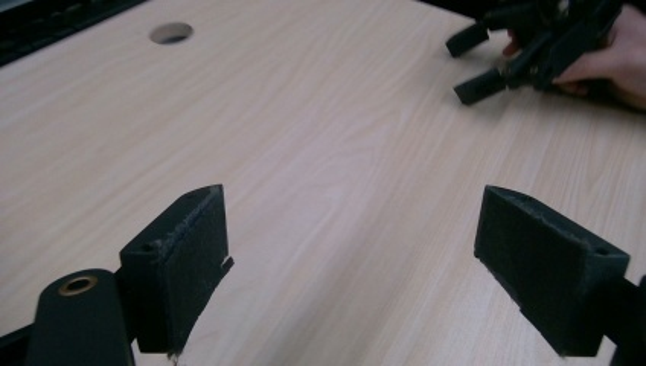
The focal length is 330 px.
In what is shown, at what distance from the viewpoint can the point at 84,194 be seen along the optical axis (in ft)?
0.831

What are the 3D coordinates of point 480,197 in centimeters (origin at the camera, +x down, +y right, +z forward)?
(1.1, 12.4, 26.0)

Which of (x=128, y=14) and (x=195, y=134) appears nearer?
(x=195, y=134)

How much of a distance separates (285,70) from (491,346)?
300 mm

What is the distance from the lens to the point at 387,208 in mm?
252

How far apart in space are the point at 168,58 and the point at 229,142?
0.151 metres

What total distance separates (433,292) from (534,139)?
18.4 cm

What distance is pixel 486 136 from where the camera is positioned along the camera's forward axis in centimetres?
30.0

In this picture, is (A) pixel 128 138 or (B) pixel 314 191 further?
(A) pixel 128 138

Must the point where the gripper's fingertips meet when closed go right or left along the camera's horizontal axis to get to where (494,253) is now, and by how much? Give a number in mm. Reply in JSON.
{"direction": "right", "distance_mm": 38}

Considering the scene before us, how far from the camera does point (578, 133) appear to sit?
305mm

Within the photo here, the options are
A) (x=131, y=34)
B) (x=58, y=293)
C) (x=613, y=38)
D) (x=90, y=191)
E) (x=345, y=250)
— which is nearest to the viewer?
(x=58, y=293)

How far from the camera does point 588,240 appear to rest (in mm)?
67

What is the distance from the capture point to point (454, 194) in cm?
26.1

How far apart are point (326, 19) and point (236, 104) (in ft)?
0.603

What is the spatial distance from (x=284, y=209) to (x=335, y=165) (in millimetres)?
59

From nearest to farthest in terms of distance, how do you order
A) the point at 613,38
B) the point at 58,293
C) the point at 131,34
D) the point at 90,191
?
the point at 58,293 → the point at 90,191 → the point at 613,38 → the point at 131,34

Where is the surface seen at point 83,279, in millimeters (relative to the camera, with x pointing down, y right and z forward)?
(19, -47, 64)

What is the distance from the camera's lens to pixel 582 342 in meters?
0.069

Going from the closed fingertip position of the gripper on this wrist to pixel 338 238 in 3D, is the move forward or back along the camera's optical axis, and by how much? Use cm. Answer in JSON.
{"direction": "forward", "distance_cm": 12.3}

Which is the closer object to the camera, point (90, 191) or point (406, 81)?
point (90, 191)

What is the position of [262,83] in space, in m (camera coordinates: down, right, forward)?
(-0.102, -0.061, 0.336)

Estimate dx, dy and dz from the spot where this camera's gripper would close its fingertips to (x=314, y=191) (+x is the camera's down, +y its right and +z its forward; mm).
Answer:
(-1, -16, 146)

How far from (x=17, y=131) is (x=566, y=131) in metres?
0.497

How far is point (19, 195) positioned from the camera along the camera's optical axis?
251 mm

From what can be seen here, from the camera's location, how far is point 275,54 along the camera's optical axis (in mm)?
366

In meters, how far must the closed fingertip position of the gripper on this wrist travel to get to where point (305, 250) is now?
0.125
